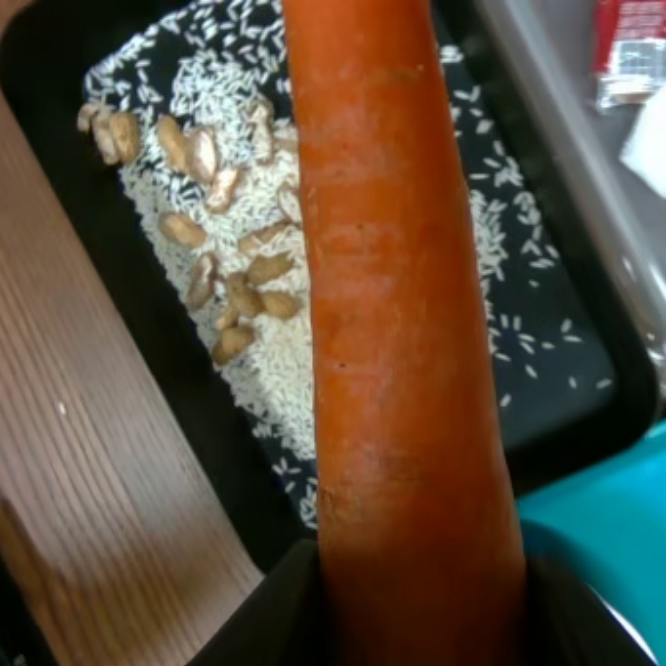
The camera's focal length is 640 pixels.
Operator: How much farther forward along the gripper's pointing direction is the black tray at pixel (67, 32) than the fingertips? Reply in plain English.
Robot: It's 25.4 centimetres.
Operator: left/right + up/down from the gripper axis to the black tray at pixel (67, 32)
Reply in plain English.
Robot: The gripper should go 16.6 centimetres to the left and 7.8 centimetres up.
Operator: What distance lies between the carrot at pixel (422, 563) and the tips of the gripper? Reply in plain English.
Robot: It measures 1.8 centimetres.
